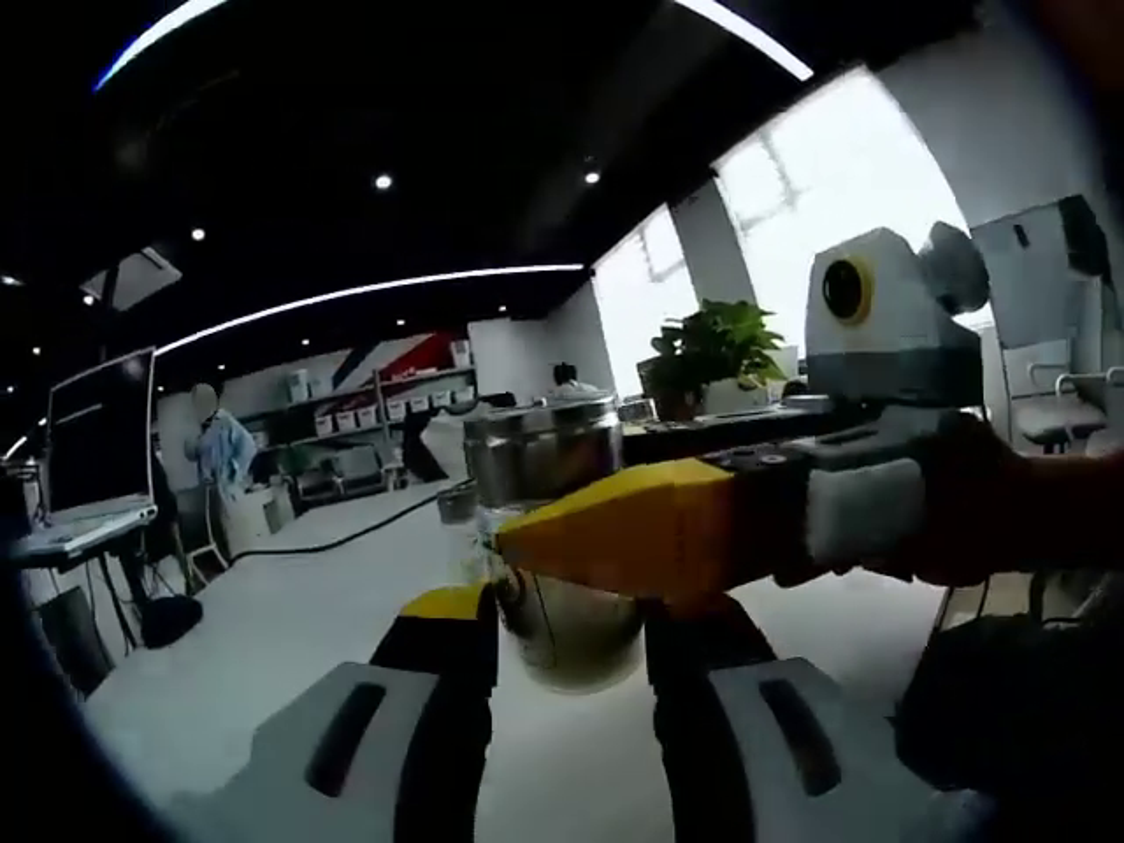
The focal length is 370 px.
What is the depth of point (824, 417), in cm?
11.2
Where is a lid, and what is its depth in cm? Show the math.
Location: (590, 411)
Endpoints: (466, 428), (613, 407)
Apparent size = √((613 - 466)² + (428 - 407)²) = 148 px
True size ≈ 3.7 cm
Depth = focal length · true size / apparent size = 370 · 3.7 / 148 = 9.2 cm
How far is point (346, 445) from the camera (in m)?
4.34
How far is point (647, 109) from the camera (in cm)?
195.2
